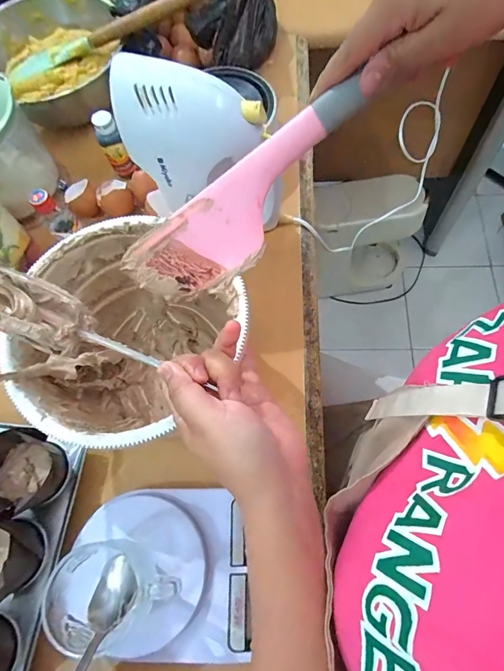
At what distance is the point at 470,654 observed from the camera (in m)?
0.149

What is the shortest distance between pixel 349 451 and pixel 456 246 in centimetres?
105.8

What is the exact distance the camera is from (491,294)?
1.204m

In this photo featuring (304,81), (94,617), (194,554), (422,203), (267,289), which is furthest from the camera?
(422,203)

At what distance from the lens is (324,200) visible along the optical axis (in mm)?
953

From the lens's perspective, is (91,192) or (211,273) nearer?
(211,273)

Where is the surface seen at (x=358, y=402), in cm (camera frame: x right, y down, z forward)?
(15.3, 9.7, 52.6)

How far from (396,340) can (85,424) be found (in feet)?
3.393

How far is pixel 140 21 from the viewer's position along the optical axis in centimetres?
52.2

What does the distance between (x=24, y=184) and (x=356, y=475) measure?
0.545 m

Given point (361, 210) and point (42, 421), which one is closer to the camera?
point (42, 421)

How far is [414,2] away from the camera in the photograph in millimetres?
222

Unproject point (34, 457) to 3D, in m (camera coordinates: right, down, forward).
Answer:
(-0.212, 0.120, 0.374)

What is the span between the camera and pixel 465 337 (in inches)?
9.99

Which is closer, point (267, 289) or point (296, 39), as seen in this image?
point (267, 289)

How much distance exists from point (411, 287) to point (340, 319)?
0.275m

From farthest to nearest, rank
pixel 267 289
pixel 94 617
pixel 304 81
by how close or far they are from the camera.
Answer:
pixel 304 81
pixel 267 289
pixel 94 617

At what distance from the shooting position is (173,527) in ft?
1.116

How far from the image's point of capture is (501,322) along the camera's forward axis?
0.777 ft

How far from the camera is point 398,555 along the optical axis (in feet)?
0.652

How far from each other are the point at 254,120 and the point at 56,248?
215mm

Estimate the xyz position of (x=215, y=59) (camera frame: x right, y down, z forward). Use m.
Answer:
(-0.049, -0.391, 0.561)

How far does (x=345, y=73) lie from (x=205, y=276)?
0.593 feet
